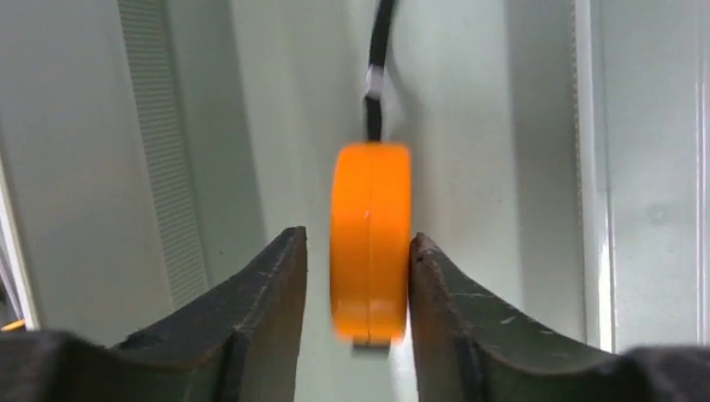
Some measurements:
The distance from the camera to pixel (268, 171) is 8.2 inches.
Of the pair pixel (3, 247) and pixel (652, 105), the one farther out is pixel (652, 105).
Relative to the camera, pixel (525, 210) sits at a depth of 6.7 inches.
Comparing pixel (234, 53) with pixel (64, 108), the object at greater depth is pixel (234, 53).
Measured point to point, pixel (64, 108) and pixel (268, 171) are 3.5 inches apart.
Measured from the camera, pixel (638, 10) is 9.9 inches away.
